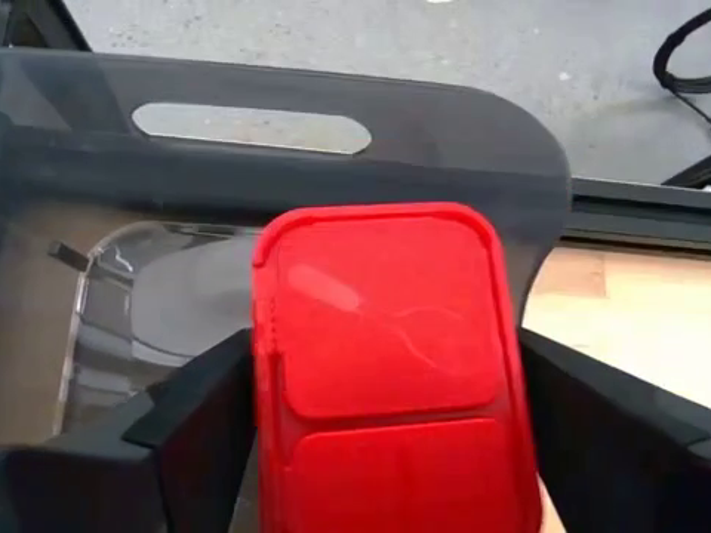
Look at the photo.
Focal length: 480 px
> Along the gripper's pointing direction, how far is the fingertip plane from the dark grey bin at x=3, y=193?
Around 0.057 m
> How far are the gripper fingertips from the red box at x=384, y=356?
Around 0.028 m
> The dark grey bin at x=3, y=193 on the left side of the tool?
Yes
> you need to point at the dark grey bin at x=3, y=193 - up or down in your camera picture?
Up
